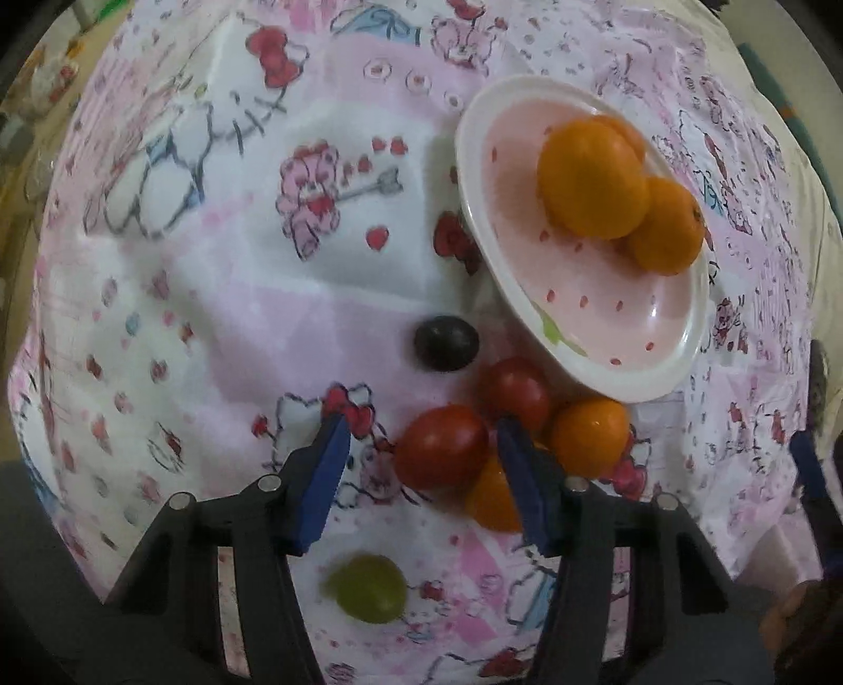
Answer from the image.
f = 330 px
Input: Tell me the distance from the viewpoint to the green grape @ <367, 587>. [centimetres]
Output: Approx. 9.9 centimetres.
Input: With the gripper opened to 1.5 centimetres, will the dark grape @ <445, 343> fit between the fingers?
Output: No.
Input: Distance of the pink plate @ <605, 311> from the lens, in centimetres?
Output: Approx. 16.3 centimetres.
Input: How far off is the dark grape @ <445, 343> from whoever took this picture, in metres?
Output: Approx. 0.123 metres.
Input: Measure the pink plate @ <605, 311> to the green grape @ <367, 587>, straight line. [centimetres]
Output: Approx. 18.0 centimetres.
